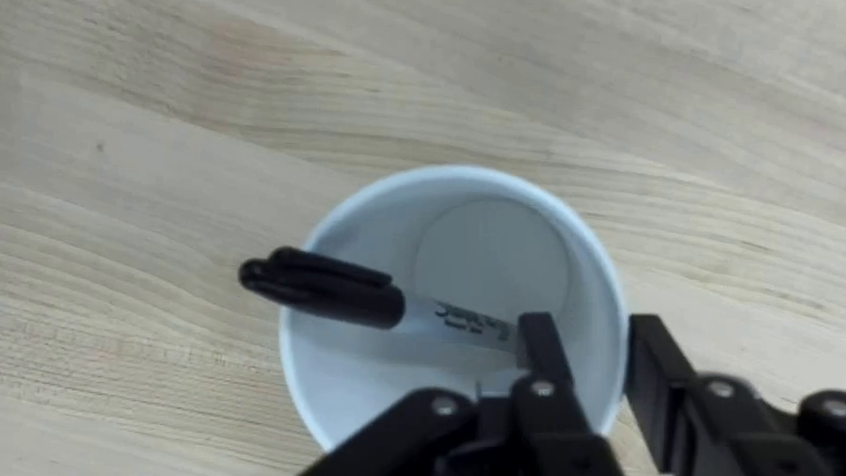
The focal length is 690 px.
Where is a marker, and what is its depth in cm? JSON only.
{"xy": [334, 290], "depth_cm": 16.6}
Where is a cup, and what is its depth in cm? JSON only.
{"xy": [480, 243], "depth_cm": 26.8}
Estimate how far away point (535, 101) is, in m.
0.270
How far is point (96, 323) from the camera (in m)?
0.274
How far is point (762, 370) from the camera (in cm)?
30.0
